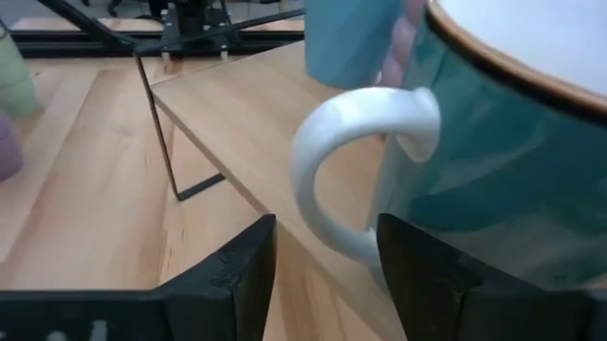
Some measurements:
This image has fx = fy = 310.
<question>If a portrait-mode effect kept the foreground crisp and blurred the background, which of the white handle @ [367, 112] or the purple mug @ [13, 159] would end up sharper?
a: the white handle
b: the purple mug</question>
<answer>a</answer>
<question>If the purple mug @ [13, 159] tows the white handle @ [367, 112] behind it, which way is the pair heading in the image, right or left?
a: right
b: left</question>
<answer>b</answer>
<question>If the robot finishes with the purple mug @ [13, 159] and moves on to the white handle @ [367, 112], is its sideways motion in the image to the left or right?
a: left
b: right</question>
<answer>b</answer>
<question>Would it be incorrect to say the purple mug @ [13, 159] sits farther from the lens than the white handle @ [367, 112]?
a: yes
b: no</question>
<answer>b</answer>
